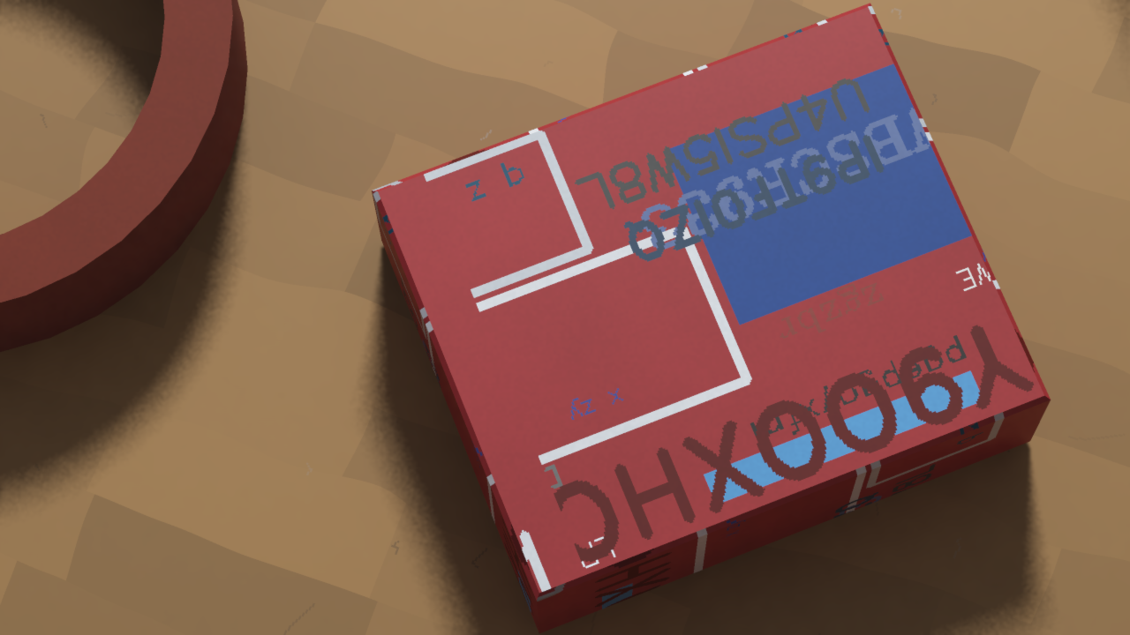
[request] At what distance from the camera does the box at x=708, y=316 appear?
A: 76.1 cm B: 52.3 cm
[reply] B: 52.3 cm
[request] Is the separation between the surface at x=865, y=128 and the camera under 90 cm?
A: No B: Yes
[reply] B: Yes
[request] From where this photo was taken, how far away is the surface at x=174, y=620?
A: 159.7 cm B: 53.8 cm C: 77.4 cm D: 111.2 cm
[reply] B: 53.8 cm
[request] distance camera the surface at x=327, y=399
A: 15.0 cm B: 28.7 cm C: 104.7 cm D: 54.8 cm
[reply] D: 54.8 cm
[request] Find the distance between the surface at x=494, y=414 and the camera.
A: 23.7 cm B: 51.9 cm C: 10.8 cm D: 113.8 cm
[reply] B: 51.9 cm
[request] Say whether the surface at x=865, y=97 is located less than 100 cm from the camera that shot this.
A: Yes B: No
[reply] A: Yes
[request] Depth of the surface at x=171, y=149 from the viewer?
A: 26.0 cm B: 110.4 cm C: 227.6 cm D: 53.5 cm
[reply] D: 53.5 cm
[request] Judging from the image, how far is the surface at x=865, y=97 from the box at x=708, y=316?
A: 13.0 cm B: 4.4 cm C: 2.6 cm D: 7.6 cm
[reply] B: 4.4 cm
